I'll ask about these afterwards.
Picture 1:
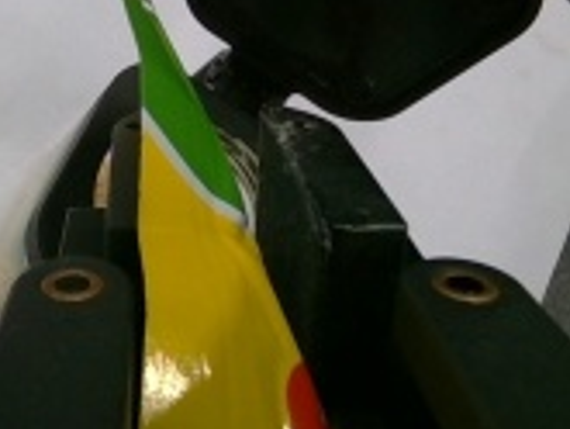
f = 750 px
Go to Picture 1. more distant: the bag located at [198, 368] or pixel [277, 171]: pixel [277, 171]
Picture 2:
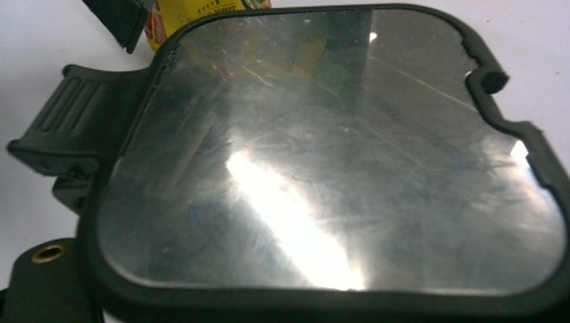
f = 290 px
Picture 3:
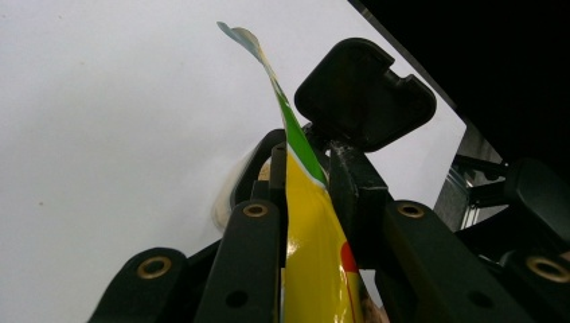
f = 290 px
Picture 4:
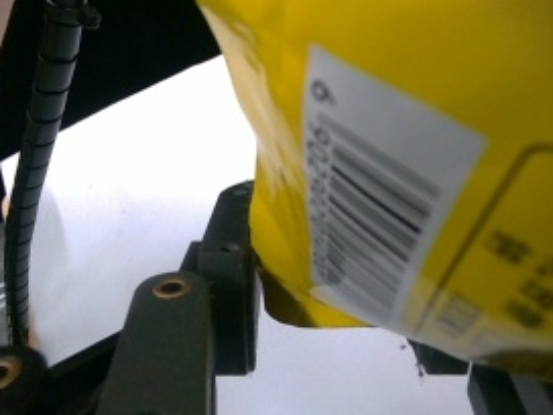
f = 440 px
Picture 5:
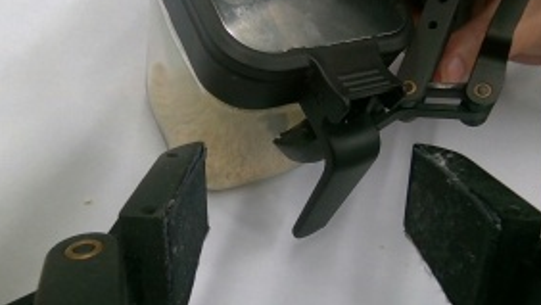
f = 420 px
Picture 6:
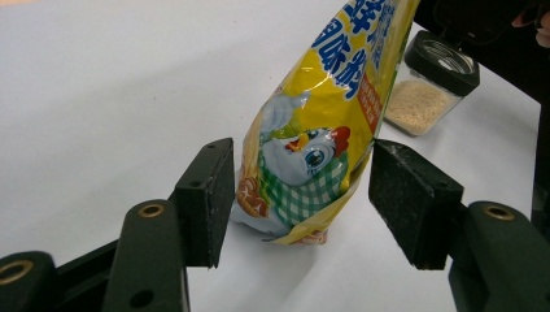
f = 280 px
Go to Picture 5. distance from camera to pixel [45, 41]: 7.9 in
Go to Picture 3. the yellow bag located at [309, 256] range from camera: 2.9 in
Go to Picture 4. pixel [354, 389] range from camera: 7.5 in
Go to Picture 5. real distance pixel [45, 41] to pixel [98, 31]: 1.0 in
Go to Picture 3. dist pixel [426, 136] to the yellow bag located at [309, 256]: 14.8 in
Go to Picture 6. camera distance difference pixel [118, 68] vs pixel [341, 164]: 5.1 in
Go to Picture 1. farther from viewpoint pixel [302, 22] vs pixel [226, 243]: pixel [302, 22]
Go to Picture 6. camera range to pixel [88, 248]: 6.4 in
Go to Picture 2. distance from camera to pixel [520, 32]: 8.1 in
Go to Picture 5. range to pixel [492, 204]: 2.9 in
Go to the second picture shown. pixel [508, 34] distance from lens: 8.1 in
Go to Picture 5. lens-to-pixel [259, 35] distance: 4.8 in
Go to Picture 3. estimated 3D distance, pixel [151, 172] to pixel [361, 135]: 6.8 in
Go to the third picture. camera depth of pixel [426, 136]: 15.6 in
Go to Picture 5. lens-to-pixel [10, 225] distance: 6.1 in
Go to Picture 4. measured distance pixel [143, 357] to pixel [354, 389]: 5.9 in
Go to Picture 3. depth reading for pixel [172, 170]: 9.9 in
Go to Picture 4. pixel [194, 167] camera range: 12.0 in
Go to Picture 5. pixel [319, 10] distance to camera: 5.3 in
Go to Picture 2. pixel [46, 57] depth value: 8.8 in
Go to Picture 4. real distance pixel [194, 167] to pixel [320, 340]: 6.0 in
